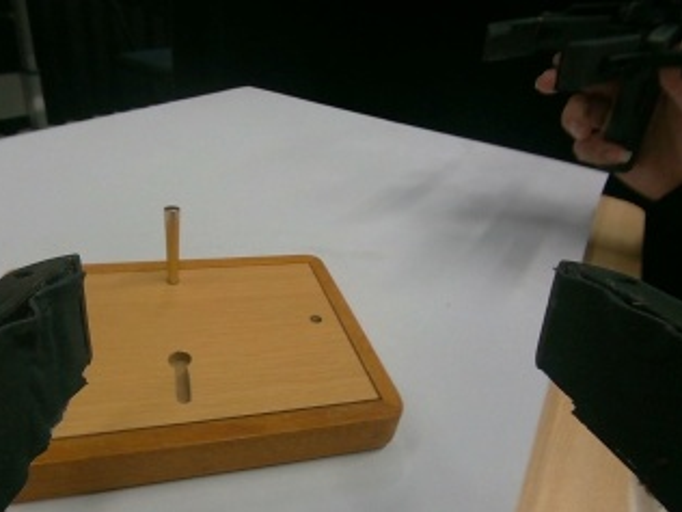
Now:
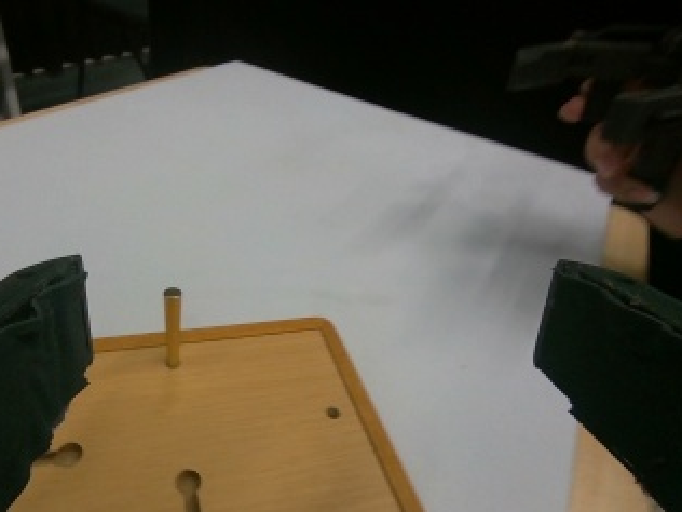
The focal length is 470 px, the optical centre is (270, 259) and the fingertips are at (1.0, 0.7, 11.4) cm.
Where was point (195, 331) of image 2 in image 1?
[193, 261]
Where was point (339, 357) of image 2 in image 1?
[325, 282]
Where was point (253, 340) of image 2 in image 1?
[246, 268]
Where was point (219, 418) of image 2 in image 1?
[210, 318]
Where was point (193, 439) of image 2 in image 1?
[186, 332]
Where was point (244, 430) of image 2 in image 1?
[233, 327]
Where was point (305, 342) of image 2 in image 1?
[294, 271]
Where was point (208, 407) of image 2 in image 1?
[201, 311]
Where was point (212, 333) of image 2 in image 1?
[209, 263]
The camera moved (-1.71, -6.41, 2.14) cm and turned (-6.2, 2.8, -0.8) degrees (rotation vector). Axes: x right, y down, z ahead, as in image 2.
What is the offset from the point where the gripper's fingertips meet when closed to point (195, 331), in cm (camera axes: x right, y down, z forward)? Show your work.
Match in image 1: (193, 261)
Lens distortion: small
With the camera's turn undone = (193, 261) rotated by (6.2, -2.8, 0.8) degrees = (169, 208)
Shift in y = 208 - 331 = -123 px
Pixels from centre = 208 - 259 = -51 px
Depth = (focal length · move down - pixels from centre · move ahead) / shift = (470 · (-6.41) - (-51) · 2.14) / (-123) = (-3012.7 - (-109.14)) / (-123) = -2903.56 / (-123) = 23.6 cm
Right of the camera = (x - centre x) · depth / focal length = (195 - 270) · 23.6 / 470 = -3.8 cm
Down from the camera = (y - centre y) · depth / focal length = (331 - 259) · 23.6 / 470 = 3.6 cm
Offset = (right, down, depth) - fingertips = (-3.8, 3.6, 23.6) - (1.0, 0.7, 11.4) = (-4.8, 2.9, 12.2) cm
Would closing now pinch that exact spot? no
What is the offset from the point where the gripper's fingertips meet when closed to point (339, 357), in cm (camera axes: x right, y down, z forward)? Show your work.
Match in image 1: (325, 282)
Lens distortion: small
With the camera's turn undone = (325, 282) rotated by (6.2, -2.8, 0.8) degrees = (302, 232)
Shift in y = 232 - 357 = -125 px
Pixels from centre = 232 - 259 = -27 px
Depth = (focal length · move down - pixels from centre · move ahead) / shift = (470 · (-6.41) - (-27) · 2.14) / (-125) = (-3012.7 - (-57.78)) / (-125) = -2954.92 / (-125) = 23.6 cm
Right of the camera = (x - centre x) · depth / focal length = (339 - 270) · 23.6 / 470 = 3.5 cm
Down from the camera = (y - centre y) · depth / focal length = (357 - 259) · 23.6 / 470 = 4.9 cm
Offset = (right, down, depth) - fingertips = (3.5, 4.9, 23.6) - (1.0, 0.7, 11.4) = (2.5, 4.2, 12.2) cm
Would closing now pinch that exact spot? no
